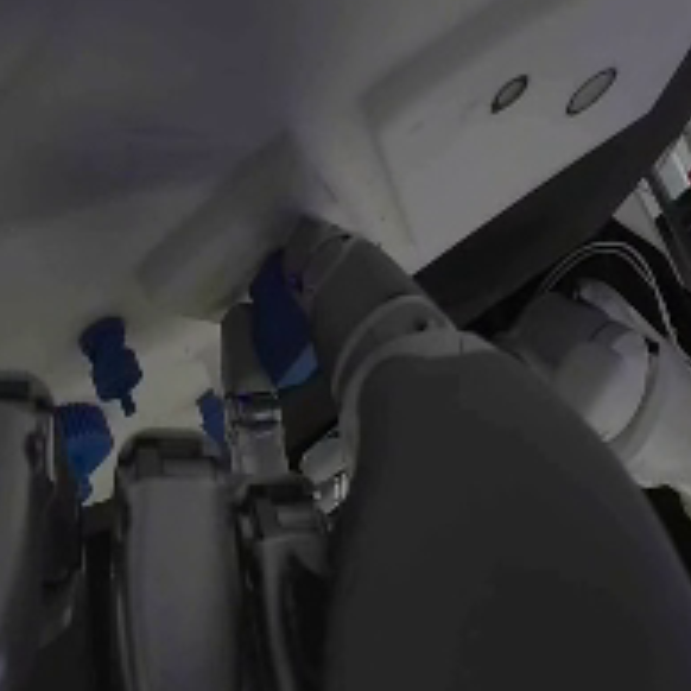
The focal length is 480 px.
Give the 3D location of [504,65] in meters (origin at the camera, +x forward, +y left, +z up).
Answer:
(0.116, -0.041, 0.060)

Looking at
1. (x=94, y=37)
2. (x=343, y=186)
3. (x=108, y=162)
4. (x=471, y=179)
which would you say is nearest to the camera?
(x=94, y=37)

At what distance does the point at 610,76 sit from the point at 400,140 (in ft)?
0.30

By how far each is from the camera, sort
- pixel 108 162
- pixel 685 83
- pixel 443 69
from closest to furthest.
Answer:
pixel 108 162
pixel 443 69
pixel 685 83

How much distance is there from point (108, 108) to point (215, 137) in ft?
0.09

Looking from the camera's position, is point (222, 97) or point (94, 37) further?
point (222, 97)

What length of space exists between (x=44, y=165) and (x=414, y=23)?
78 mm

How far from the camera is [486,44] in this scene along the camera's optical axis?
0.11 m

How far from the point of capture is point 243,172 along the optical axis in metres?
0.11

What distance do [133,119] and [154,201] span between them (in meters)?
0.02

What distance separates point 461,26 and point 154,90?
71 mm

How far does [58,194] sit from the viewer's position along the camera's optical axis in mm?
80

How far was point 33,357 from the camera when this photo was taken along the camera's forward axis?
115 millimetres

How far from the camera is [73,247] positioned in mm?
95

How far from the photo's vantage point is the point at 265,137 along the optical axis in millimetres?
105

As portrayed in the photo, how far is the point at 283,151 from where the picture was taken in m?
0.11

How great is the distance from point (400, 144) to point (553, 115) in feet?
0.25

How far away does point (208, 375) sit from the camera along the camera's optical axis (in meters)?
0.21

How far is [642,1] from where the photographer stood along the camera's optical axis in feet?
0.39

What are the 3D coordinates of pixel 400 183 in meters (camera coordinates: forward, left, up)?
(0.145, -0.017, 0.040)

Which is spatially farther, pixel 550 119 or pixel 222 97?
pixel 550 119

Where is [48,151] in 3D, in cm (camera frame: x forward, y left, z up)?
(7.1, 5.0, 2.8)

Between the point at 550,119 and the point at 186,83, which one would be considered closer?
the point at 186,83
